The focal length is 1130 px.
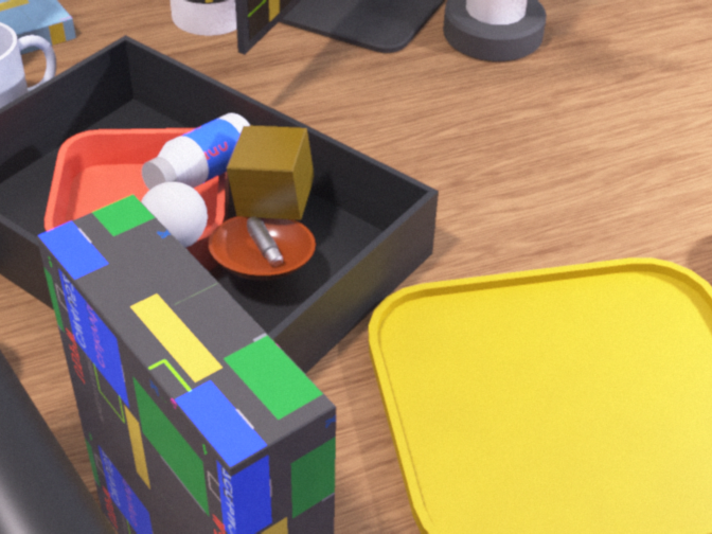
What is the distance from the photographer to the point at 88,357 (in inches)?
25.62

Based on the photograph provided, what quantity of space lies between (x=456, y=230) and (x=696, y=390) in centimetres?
26.3

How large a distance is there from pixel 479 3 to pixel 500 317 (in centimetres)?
42.0

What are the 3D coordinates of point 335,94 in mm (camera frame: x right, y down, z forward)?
(-22, -182, 1191)

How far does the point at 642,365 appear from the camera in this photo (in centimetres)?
92.7

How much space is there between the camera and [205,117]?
1111mm

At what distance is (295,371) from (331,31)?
0.77 metres

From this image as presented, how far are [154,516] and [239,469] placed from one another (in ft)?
0.61

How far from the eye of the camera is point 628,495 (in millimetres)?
835

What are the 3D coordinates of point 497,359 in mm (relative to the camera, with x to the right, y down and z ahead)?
(116, 76, 927)

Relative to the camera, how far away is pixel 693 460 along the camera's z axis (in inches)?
33.83

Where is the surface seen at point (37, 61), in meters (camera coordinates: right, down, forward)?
(-0.345, -0.222, 1.221)

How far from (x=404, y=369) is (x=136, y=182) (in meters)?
0.34

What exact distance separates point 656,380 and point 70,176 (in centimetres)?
56.3

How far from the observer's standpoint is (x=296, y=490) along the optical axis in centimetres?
57.0

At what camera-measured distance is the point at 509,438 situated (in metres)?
0.87

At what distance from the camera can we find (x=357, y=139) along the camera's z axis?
1.14m

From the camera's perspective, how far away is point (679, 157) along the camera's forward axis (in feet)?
3.70
